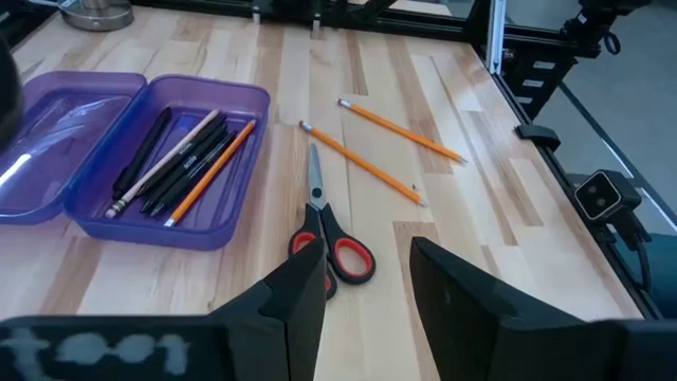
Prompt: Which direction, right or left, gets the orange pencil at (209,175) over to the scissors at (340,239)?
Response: Right

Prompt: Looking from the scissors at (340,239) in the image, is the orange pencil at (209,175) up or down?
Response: Up

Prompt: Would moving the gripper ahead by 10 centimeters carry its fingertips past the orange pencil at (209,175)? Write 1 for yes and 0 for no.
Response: 0

